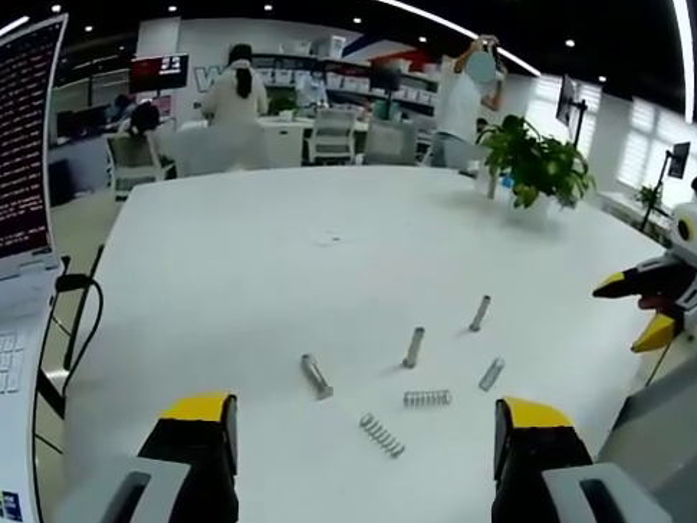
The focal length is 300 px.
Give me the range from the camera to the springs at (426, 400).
About 0.302m.
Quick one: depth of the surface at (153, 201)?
About 0.736m.
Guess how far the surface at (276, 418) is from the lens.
About 0.270m.
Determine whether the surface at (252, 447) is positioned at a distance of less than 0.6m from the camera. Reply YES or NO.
YES.
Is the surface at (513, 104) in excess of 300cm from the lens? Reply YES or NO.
YES.
